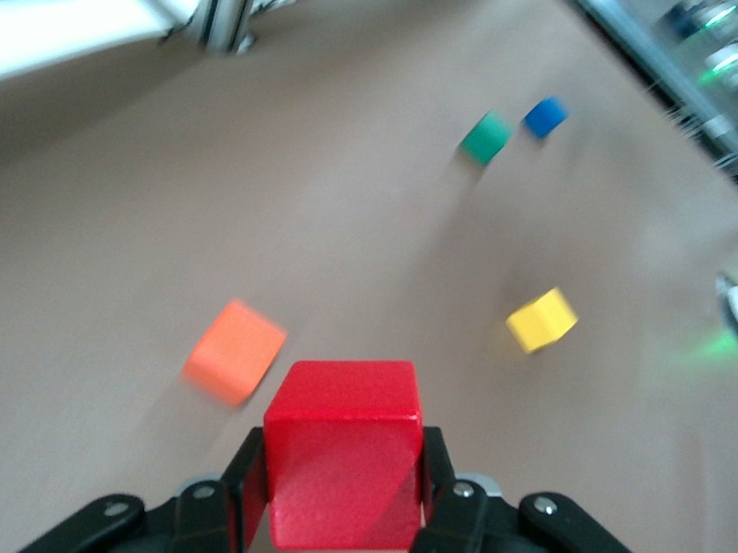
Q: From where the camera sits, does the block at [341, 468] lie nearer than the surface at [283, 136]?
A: Yes
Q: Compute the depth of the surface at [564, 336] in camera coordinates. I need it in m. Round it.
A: Approximately 0.59 m
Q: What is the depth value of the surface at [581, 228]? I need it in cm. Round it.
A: Approximately 74 cm
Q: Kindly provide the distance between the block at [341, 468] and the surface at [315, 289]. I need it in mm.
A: Approximately 300 mm
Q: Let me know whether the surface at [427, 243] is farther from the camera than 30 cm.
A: Yes
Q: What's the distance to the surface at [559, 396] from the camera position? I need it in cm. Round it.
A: Approximately 53 cm
